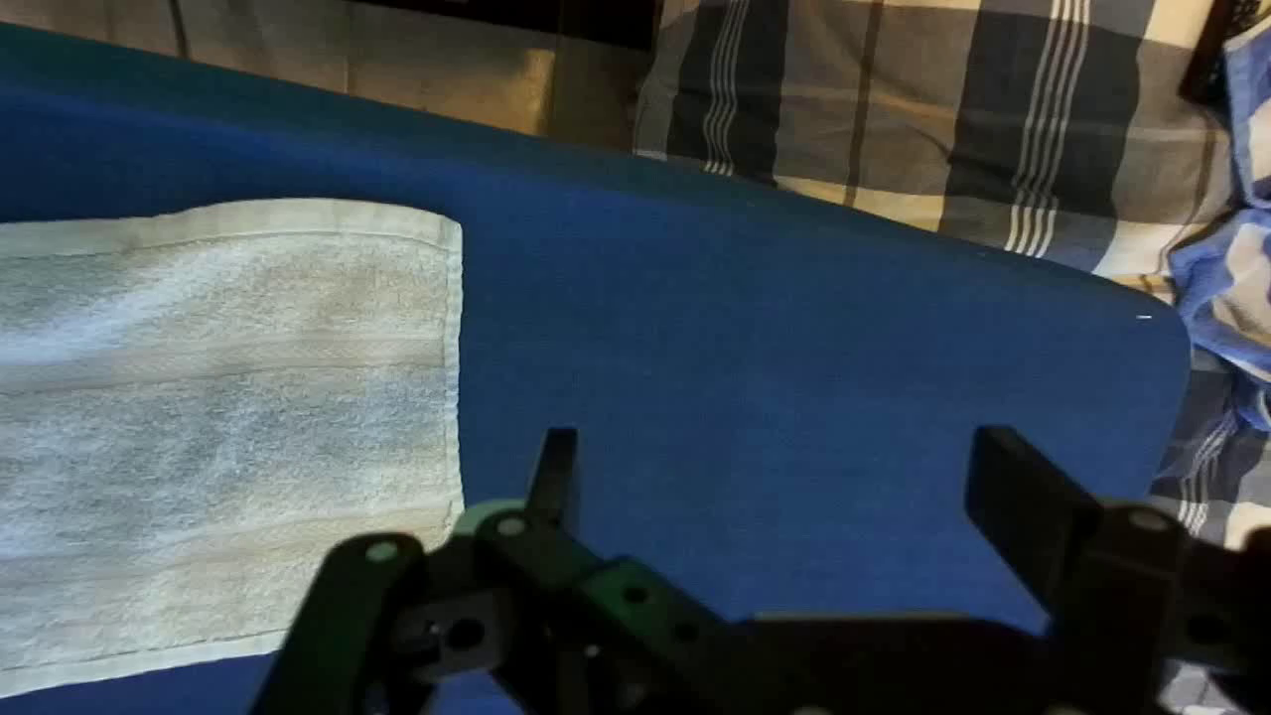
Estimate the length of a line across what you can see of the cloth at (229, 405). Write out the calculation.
True size ≈ 23.0 cm
Opposite edges: (229, 204), (231, 656)
Size in the image = √((231 - 229)² + (656 - 204)²) = 452 px
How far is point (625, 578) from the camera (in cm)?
9.5
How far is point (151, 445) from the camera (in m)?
0.34
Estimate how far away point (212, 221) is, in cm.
32.3
